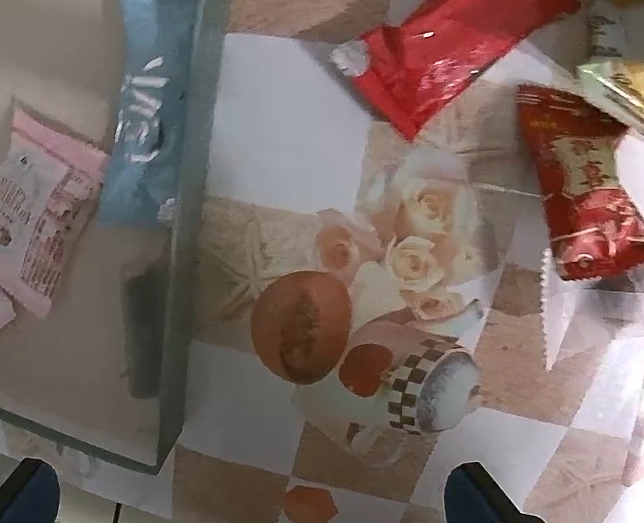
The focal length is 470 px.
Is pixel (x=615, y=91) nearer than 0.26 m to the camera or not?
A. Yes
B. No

A

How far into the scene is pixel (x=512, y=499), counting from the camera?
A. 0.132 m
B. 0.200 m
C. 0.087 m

B

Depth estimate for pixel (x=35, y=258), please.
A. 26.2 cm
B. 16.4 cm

B

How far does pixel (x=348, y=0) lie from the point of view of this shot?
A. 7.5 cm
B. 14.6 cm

B

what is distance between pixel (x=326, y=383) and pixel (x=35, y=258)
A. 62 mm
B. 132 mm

B

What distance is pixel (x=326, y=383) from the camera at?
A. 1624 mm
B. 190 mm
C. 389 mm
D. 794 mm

B

